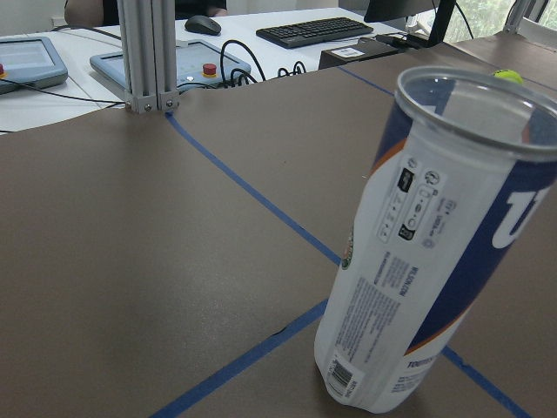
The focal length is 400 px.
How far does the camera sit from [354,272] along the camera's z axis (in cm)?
21.3

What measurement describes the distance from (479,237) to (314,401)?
0.576 feet

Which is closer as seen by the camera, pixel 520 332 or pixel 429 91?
pixel 429 91

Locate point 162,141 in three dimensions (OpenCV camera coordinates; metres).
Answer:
(-0.146, -0.087, 0.507)

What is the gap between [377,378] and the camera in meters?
0.238

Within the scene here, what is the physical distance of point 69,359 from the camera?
27.8 cm

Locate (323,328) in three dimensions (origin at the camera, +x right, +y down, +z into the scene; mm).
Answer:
(30, 78, 267)

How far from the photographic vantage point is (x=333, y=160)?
52.7cm

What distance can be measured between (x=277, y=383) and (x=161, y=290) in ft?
0.398

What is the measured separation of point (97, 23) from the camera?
1.293m

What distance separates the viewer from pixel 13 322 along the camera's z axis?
0.964 feet

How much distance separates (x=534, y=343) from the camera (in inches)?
13.34

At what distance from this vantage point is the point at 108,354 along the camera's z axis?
0.933 feet

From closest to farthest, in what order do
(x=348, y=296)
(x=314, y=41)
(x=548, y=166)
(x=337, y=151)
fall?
(x=548, y=166) < (x=348, y=296) < (x=337, y=151) < (x=314, y=41)

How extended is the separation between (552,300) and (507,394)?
13.1 cm

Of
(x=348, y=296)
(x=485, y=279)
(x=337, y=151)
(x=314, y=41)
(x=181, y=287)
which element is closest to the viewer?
(x=485, y=279)

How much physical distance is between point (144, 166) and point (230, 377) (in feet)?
0.892

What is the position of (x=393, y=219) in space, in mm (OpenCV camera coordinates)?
(51, 4, 177)

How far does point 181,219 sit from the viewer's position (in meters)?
0.402

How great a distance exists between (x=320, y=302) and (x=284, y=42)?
3.341 ft

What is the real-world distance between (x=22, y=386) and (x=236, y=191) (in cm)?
26.1

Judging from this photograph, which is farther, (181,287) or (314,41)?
(314,41)
